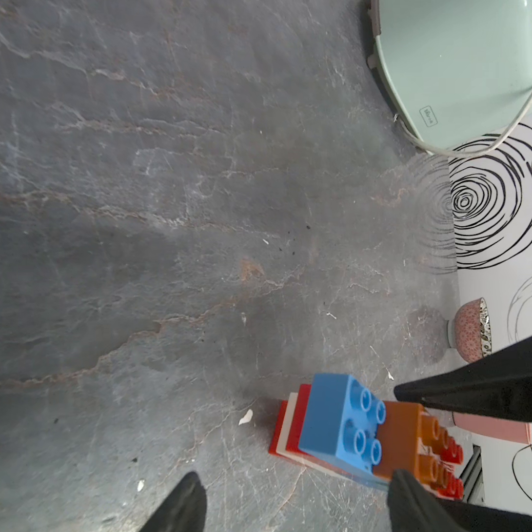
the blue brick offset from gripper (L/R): 0.8 in right.
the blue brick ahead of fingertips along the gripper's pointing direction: 1.5 in.
